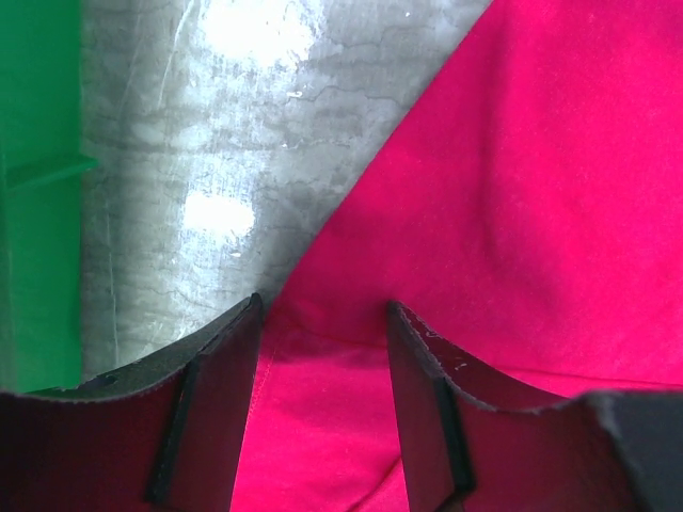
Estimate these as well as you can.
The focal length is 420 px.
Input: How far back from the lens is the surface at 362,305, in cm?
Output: 15.1 cm.
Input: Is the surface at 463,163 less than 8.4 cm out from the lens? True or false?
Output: False.
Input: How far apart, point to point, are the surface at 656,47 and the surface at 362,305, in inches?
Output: 4.5 in.
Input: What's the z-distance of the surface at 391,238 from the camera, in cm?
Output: 14.0 cm.
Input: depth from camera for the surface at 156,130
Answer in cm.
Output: 12.9 cm.
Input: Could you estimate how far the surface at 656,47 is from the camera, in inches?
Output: 4.5 in.
